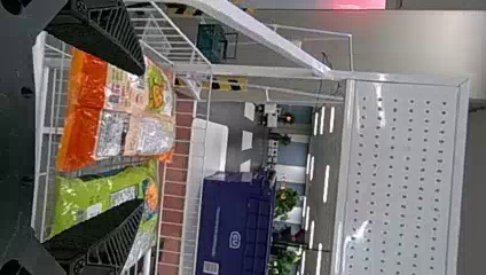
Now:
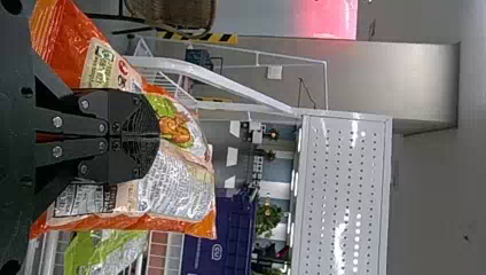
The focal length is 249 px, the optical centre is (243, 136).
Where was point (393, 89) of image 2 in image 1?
[427, 64]
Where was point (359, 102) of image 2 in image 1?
hidden
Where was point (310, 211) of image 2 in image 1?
[355, 201]
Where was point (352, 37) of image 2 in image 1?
[381, 6]
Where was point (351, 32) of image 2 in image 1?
[379, 3]
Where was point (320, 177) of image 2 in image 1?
[369, 158]
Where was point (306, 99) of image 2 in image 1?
hidden
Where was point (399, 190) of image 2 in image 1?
hidden
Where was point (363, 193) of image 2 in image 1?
[427, 178]
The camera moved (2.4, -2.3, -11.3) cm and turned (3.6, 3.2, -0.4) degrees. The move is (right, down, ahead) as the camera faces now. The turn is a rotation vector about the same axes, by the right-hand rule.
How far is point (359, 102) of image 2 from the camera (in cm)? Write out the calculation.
In image 1: hidden, so can't triangulate
Depth by eye ~ 214.8 cm
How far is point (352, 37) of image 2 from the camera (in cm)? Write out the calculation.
In image 1: (381, 6)
Lens distortion: small
Without the rotation = (381, 6) rotated by (-3.6, -3.2, 0.4) degrees = (360, 29)
Shift in x = 360 - 352 = 8 px, too small to triangulate
Depth by eye ~ 230.2 cm
